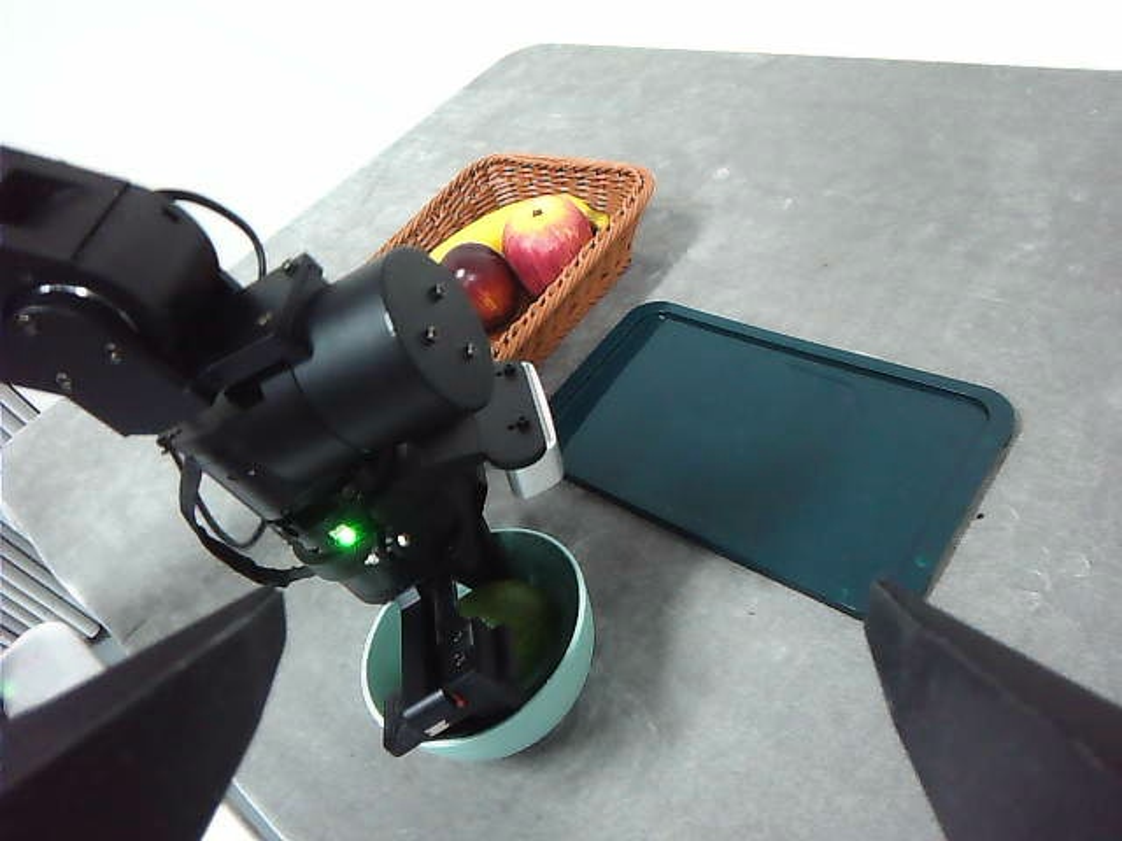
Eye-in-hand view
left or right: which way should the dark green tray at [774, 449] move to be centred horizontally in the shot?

Left

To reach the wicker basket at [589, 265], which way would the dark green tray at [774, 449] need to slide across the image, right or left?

Left

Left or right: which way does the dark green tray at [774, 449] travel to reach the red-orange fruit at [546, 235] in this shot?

Left

